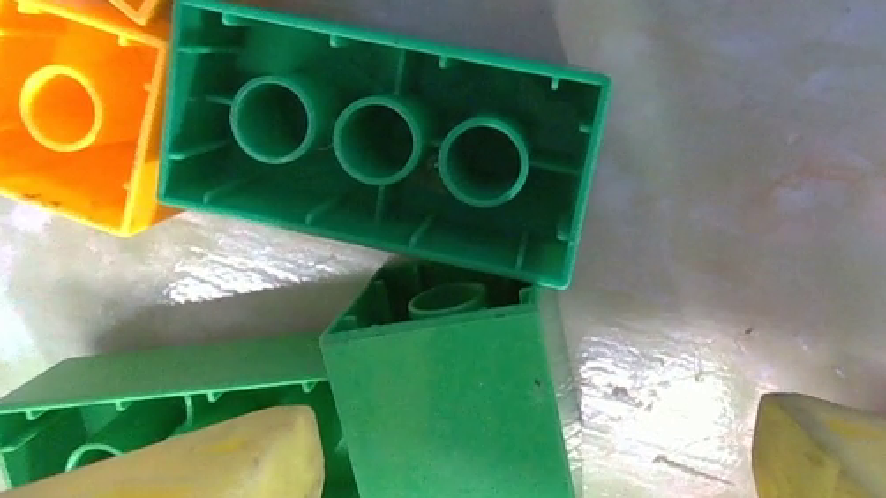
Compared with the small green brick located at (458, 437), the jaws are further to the right in the image.
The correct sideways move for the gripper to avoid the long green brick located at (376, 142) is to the right.
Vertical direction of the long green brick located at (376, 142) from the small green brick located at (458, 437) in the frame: up
